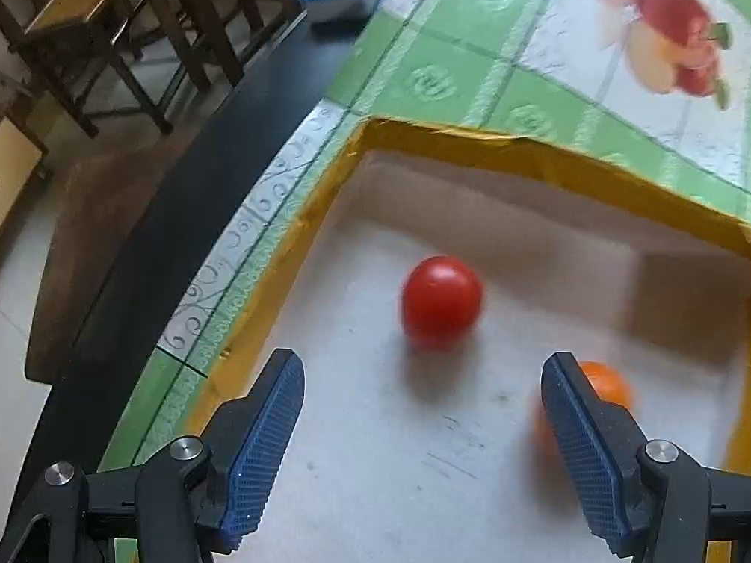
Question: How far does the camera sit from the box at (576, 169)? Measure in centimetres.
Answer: ~16.0 centimetres

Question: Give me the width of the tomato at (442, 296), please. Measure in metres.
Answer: ~0.029 metres

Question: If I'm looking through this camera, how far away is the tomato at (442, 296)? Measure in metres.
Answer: ~0.155 metres

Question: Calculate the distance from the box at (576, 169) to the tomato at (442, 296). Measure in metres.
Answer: ~0.067 metres

